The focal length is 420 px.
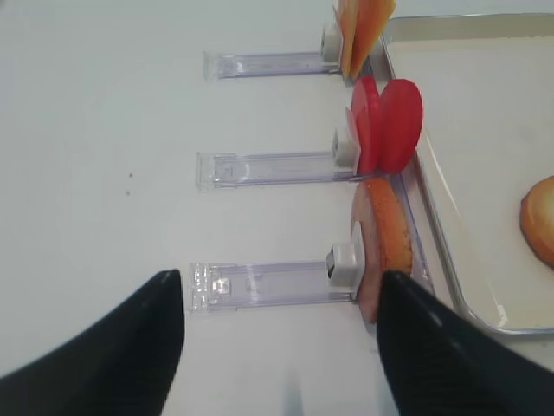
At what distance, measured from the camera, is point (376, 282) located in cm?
25.8

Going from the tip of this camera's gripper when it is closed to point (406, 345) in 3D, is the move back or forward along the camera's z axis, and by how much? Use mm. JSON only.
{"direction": "back", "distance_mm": 24}

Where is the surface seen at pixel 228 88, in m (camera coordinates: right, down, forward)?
(-0.053, -0.108, 0.461)

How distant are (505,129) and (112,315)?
428 mm

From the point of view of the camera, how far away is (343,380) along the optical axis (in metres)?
0.29

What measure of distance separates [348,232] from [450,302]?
93mm

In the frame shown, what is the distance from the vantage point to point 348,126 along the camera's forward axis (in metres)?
0.37

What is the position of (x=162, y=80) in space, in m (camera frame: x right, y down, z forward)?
(-0.128, -0.119, 0.470)

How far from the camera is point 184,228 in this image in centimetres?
36.2

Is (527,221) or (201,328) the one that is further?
(527,221)

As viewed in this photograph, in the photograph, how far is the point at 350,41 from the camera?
0.43m

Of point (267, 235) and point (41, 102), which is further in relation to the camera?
point (41, 102)

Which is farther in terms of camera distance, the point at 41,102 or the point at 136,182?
the point at 41,102

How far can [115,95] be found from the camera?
456mm

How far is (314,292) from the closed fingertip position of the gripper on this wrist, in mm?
215

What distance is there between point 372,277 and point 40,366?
0.22 meters

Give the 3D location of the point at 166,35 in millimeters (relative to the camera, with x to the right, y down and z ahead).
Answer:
(-134, -185, 514)

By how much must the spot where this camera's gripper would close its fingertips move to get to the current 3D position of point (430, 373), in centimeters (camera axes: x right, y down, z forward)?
(2.9, 0.8, -3.7)

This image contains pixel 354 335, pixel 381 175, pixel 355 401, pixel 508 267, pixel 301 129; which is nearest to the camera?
pixel 355 401

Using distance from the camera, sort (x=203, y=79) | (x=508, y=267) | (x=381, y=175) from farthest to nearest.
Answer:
(x=203, y=79)
(x=381, y=175)
(x=508, y=267)

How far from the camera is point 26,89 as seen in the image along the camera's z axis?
18.21 inches

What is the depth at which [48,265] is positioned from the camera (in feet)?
1.13

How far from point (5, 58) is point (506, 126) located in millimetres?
553

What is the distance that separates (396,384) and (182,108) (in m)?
0.39

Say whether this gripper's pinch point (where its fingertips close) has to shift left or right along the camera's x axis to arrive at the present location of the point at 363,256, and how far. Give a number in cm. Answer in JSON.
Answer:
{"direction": "right", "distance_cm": 5.6}

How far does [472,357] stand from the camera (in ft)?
0.24

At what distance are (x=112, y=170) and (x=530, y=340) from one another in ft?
1.22
